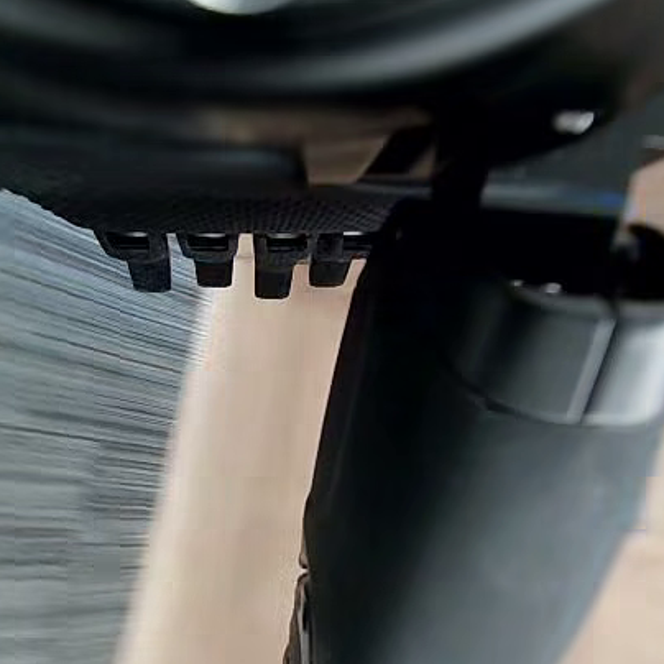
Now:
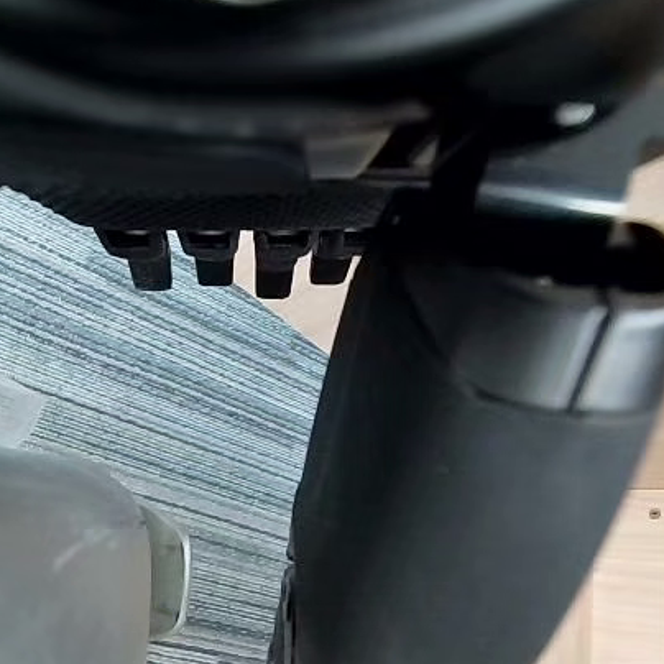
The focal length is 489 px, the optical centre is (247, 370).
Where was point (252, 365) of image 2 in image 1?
hidden
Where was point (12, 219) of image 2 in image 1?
out of view
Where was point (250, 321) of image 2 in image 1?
hidden
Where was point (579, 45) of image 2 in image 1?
on the gripper
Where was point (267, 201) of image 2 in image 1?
on the gripper
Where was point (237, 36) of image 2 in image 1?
on the gripper
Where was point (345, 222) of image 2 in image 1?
on the gripper
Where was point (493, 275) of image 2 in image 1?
on the gripper
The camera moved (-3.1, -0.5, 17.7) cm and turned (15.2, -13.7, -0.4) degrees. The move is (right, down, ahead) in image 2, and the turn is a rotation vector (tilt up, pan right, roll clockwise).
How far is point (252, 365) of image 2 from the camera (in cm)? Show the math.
In image 1: hidden, so can't triangulate
Depth ≈ 55.2 cm
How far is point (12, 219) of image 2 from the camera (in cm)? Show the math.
In image 1: out of view, so can't triangulate
Depth ≈ 45.6 cm
